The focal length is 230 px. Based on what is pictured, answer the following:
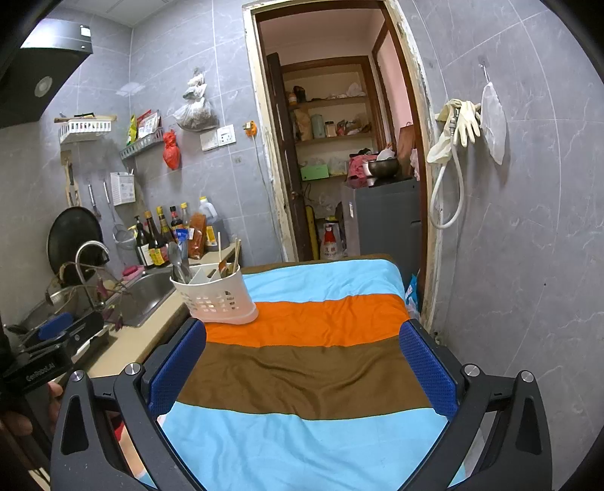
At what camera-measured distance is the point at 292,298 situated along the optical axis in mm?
569

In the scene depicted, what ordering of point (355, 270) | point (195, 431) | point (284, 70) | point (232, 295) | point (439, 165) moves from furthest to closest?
point (284, 70)
point (439, 165)
point (355, 270)
point (232, 295)
point (195, 431)

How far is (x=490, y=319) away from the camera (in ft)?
2.203

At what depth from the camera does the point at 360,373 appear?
1.053 feet

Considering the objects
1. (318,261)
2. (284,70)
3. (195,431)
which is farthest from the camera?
(284,70)

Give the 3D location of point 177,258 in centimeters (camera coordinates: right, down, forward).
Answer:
(-28.8, 1.5, 49.4)

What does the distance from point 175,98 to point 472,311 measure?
5.788 ft

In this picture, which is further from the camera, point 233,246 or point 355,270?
point 233,246

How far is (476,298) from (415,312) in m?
0.487

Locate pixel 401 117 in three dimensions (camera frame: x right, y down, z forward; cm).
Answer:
(78.5, -104.1, 144.9)

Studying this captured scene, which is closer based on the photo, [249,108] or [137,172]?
[249,108]

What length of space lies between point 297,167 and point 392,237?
91.1 cm

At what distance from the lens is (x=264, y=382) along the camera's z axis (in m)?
0.332

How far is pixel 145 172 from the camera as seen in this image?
3.306ft

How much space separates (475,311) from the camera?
80.3 centimetres

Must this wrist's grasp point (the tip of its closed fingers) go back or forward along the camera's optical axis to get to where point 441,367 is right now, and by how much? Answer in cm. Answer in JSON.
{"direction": "back", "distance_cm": 6.1}

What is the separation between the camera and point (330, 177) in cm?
212.8

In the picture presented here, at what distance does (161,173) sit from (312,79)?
1.806 metres

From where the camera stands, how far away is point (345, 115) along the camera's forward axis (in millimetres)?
2000

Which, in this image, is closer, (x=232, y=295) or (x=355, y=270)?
(x=232, y=295)

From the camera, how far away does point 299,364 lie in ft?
1.183

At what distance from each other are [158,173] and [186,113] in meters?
0.378

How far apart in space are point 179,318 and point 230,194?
63.1 centimetres

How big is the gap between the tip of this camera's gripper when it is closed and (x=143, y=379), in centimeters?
9.0

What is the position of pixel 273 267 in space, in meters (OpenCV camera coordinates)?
(-0.082, 0.048, 0.713)

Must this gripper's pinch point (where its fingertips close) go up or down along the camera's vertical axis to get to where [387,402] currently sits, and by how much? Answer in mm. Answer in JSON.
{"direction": "down", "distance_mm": 173}

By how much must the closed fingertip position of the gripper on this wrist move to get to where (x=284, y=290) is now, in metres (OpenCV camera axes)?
(-0.042, 0.062, 0.472)
